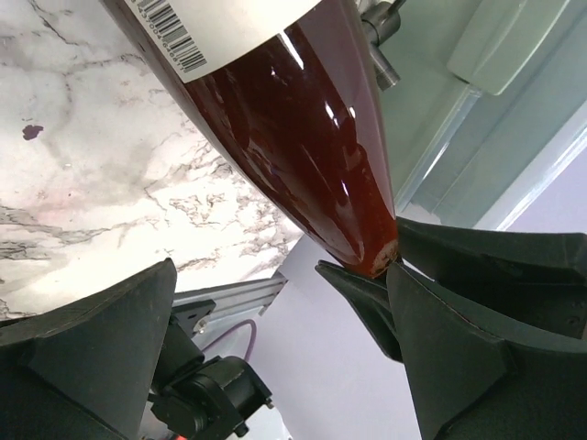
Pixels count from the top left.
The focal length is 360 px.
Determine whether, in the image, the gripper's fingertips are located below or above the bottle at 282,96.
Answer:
below
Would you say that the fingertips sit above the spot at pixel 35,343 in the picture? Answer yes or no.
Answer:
yes
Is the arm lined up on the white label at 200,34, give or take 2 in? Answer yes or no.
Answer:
no
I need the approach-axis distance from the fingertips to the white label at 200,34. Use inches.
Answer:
1.1 in
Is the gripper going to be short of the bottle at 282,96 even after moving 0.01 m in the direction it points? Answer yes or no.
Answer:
yes
